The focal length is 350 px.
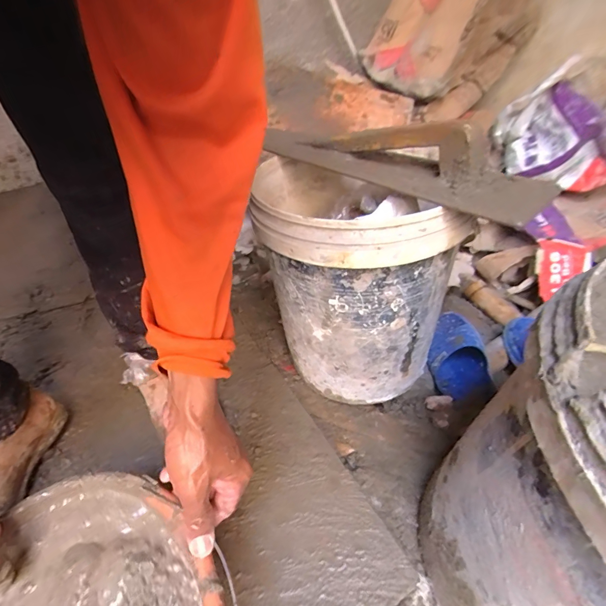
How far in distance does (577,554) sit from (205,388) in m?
0.272

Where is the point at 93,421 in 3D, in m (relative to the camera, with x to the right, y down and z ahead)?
(-0.355, 0.202, 0.599)

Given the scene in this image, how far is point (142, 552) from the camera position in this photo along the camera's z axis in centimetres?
31.9

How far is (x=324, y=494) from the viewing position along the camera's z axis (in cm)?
47.9

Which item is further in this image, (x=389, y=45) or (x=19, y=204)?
(x=389, y=45)

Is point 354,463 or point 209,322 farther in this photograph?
point 354,463

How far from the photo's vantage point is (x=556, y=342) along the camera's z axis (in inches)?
8.82

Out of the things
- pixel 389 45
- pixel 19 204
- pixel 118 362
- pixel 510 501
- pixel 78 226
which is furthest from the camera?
pixel 389 45

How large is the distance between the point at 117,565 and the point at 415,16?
1355 millimetres

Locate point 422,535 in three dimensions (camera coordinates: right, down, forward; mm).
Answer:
(147, 286, 432)

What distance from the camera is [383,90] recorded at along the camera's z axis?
1.068 metres

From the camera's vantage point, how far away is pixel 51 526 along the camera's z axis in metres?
0.340

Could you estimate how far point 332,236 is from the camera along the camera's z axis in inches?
15.69

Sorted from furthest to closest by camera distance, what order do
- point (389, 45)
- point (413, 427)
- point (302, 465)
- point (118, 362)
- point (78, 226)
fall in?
point (389, 45), point (118, 362), point (413, 427), point (302, 465), point (78, 226)

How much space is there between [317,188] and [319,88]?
21.82 inches

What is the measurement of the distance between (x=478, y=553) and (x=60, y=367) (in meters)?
0.714

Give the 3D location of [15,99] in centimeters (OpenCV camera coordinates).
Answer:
(-28.3, -20.0, 34.7)

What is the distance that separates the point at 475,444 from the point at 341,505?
0.216 meters

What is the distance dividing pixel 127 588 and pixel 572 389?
375 mm

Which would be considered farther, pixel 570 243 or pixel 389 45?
pixel 389 45

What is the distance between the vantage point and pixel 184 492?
0.295 m

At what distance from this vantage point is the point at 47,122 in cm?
35.3

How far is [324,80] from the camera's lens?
1.037 m
